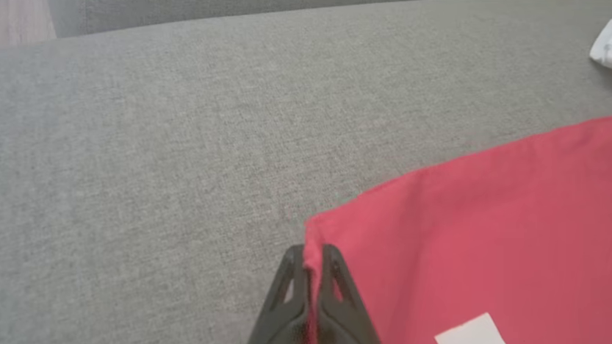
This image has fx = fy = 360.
* **the garment at <538, 224> vs the point at <131, 253> nearer:** point at <131, 253>
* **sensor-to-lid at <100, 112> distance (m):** not in the image
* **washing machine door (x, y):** not in frame
